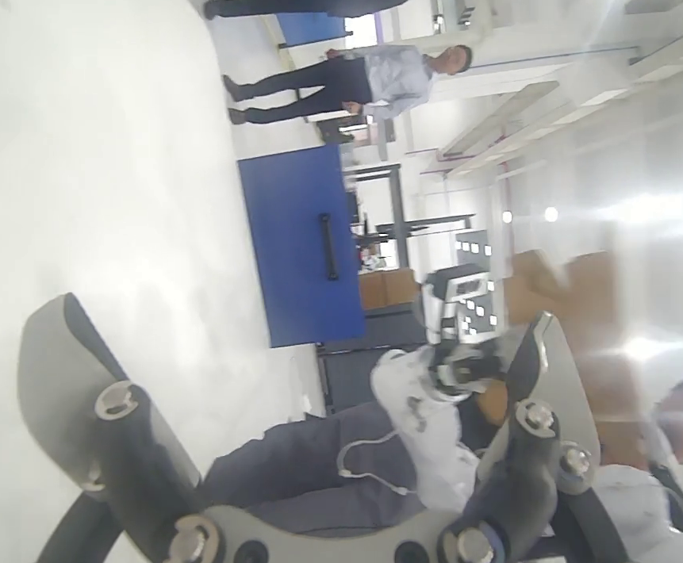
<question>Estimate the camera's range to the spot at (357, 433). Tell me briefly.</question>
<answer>1.02 m or so.</answer>
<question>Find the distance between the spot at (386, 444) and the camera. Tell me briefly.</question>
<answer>It's roughly 0.97 m from the lens.</answer>
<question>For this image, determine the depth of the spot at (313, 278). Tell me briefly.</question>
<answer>Roughly 0.77 m from the viewpoint.</answer>
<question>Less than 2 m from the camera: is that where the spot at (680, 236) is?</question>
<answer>no</answer>
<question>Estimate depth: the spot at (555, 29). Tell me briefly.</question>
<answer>Close to 4.68 m.</answer>
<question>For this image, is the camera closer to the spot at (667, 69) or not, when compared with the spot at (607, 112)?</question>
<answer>yes</answer>
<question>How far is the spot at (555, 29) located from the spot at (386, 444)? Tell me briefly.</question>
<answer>Estimated: 5.73 m.</answer>
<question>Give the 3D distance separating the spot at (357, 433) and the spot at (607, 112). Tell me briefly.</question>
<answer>6.06 m</answer>
